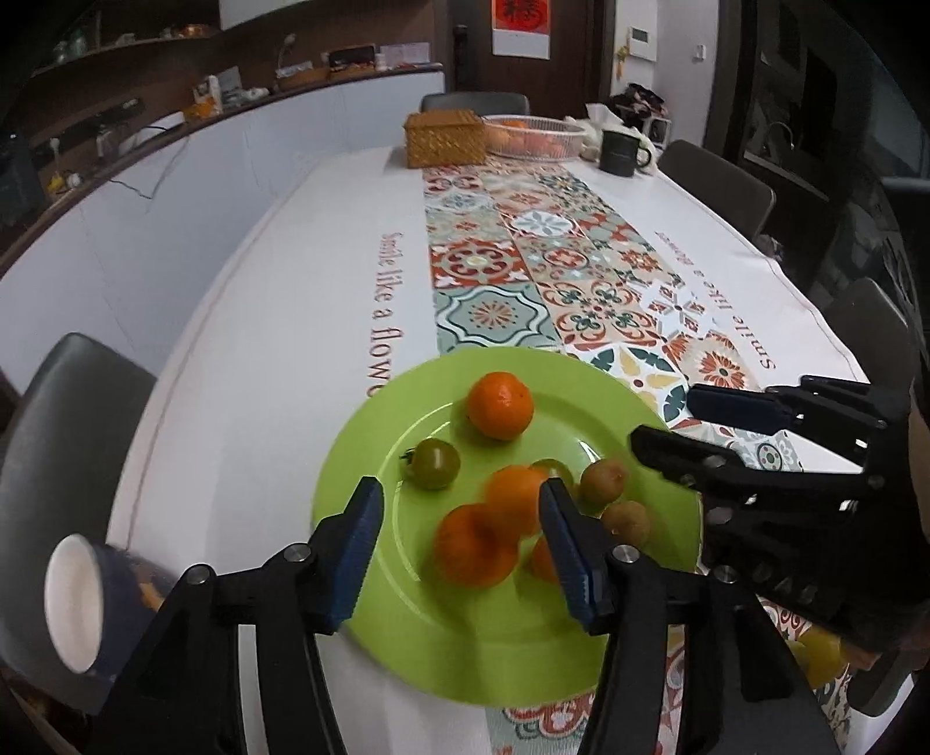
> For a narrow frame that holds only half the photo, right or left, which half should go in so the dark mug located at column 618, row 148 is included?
right
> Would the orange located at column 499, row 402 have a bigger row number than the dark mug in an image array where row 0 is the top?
yes
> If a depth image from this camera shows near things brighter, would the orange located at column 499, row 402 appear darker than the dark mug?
no
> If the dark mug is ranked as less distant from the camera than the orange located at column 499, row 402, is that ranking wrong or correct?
wrong
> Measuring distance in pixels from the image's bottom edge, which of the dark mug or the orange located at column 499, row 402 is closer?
the orange
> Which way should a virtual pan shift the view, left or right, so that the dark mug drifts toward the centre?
right
